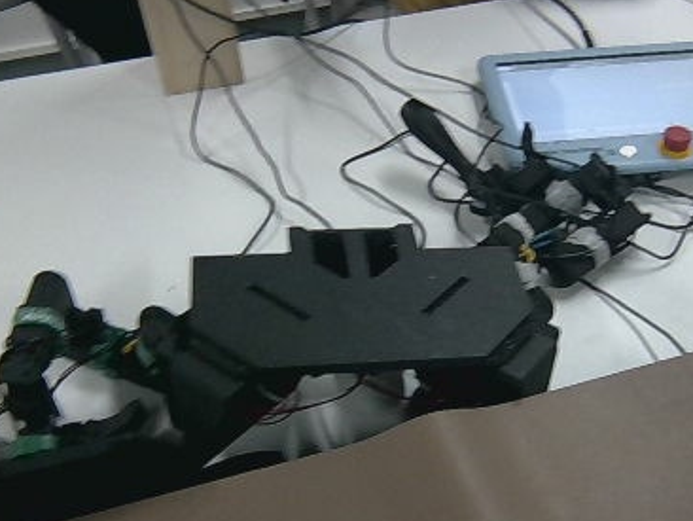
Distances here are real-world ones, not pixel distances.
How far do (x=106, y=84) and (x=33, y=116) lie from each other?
0.285 feet

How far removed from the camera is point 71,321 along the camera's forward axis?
2.201ft

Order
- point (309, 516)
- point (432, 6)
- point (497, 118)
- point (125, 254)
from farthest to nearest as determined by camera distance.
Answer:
point (432, 6), point (497, 118), point (125, 254), point (309, 516)

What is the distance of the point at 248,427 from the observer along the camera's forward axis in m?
0.582

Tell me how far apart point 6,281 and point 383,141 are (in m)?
0.384

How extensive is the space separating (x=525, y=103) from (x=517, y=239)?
250 mm

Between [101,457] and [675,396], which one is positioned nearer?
[101,457]

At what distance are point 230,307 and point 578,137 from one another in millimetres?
450

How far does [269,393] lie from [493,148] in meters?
0.419

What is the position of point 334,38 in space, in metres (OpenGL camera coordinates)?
(-0.013, 0.256, -1.052)

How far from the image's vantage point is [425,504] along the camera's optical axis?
537mm

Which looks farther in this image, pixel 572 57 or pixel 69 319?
pixel 572 57

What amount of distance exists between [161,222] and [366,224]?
19.2 centimetres

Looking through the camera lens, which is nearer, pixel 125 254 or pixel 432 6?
pixel 125 254

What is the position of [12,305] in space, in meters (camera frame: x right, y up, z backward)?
(-0.284, -0.040, -0.783)

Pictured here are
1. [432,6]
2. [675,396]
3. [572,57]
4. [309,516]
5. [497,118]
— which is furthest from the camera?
[432,6]

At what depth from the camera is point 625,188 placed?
795 mm

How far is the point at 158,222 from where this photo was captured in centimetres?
85.4

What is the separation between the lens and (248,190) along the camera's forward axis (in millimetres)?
882

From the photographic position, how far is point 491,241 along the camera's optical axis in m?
0.716

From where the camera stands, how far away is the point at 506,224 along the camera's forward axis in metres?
0.721

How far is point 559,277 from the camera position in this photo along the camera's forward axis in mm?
722

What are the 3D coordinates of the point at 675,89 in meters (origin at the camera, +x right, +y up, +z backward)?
(0.350, 0.183, -0.929)
